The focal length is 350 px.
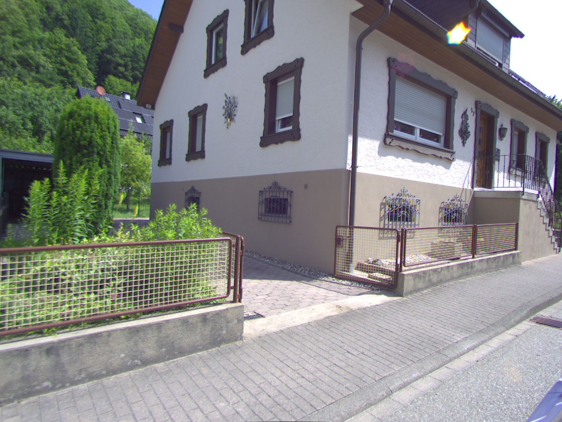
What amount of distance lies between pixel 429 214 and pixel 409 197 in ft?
2.84

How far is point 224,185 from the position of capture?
32.1 feet

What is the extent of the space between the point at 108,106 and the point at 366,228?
185 inches

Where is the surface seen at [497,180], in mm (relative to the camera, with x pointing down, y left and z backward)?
(-870, -6360, -10033)

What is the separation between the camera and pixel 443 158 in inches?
322

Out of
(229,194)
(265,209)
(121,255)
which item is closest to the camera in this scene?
(121,255)

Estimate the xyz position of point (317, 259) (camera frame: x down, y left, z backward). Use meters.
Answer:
(0.88, -0.70, -6.66)

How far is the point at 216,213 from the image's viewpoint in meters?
10.2

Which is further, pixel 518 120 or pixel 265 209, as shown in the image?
pixel 518 120

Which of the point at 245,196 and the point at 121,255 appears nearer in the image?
the point at 121,255

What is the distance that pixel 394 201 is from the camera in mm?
7050

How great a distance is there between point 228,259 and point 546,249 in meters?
8.66

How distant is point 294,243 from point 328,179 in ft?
5.12

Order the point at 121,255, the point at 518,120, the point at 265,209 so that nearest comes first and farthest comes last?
the point at 121,255, the point at 265,209, the point at 518,120

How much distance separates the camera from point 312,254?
6.81 metres

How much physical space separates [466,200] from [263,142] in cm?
538

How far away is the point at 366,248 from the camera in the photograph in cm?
657

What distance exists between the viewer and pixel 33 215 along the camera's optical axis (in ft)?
13.3

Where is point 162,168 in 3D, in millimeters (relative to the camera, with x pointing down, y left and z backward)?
(-1645, 4781, -14176)

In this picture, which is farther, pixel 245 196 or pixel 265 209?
pixel 245 196

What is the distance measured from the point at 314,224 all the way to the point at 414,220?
7.86ft

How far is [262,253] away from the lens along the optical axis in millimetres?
8120

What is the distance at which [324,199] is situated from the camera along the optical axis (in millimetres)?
6567
